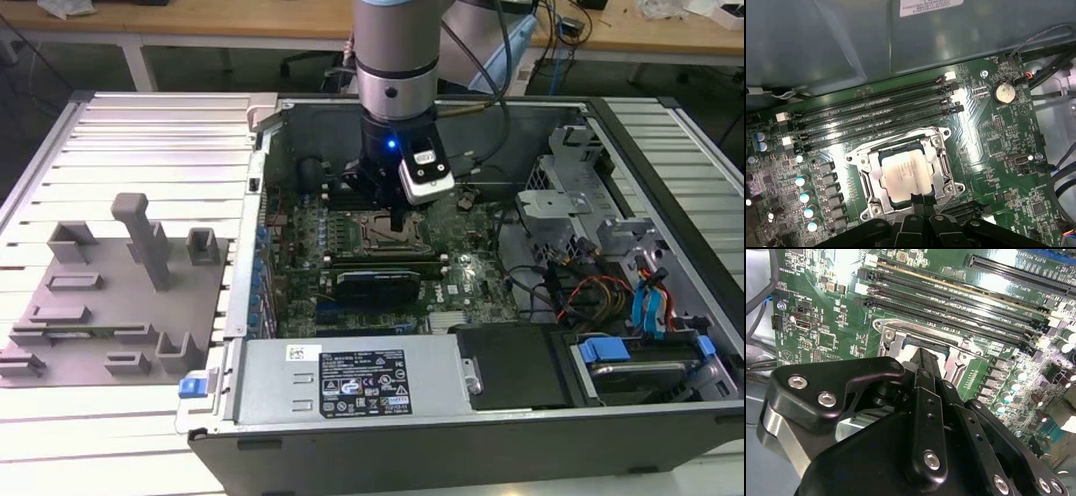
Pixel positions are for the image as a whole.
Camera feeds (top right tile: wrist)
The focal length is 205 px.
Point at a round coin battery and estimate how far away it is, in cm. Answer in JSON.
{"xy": [1003, 93], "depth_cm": 20.1}
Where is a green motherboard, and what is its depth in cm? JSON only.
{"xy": [993, 155], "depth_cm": 20.6}
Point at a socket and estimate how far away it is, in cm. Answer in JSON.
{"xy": [906, 174], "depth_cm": 18.9}
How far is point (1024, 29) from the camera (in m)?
0.157
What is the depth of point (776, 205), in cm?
18.5
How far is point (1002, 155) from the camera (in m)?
0.207
